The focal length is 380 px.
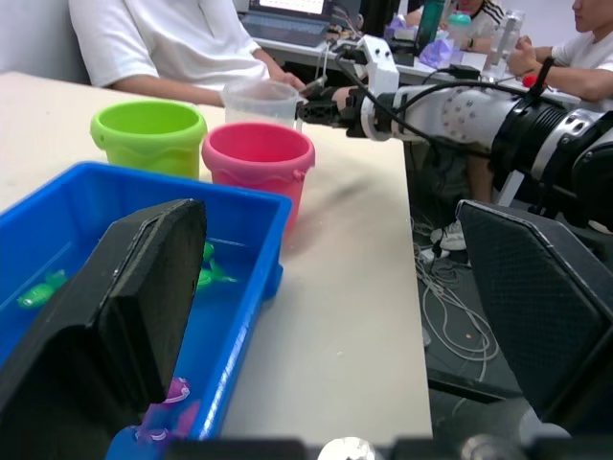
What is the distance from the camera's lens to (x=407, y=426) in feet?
0.81

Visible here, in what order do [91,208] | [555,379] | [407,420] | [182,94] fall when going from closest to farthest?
[555,379]
[407,420]
[91,208]
[182,94]

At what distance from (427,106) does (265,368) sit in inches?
11.75

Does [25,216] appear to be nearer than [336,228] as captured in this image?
Yes

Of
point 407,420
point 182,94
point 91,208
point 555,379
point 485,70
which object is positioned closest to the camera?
point 555,379

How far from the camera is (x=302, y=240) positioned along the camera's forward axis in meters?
0.40

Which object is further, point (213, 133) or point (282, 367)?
point (213, 133)

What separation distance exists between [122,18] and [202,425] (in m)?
0.88

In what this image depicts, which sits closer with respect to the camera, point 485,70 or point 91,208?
point 91,208

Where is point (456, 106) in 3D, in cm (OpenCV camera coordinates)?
(14.8, -11.8, 36.3)

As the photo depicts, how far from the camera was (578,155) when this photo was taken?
0.955 feet

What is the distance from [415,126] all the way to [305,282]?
0.20 m

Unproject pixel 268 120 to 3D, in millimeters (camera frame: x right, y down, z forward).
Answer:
(-42, -126, 439)

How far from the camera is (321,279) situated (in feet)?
1.17

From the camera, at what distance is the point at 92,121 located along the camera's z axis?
1.207ft

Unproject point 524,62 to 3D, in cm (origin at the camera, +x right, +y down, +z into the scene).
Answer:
(67.8, -51.0, 114.0)

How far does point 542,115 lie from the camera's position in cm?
31.8

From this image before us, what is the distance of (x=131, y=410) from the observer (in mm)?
66

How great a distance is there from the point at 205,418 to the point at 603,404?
15.2 cm

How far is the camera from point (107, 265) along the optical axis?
61 millimetres

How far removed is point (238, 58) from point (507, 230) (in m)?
0.98

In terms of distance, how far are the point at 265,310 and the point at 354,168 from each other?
11.48 inches

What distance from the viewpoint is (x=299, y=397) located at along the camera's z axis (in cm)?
25.3
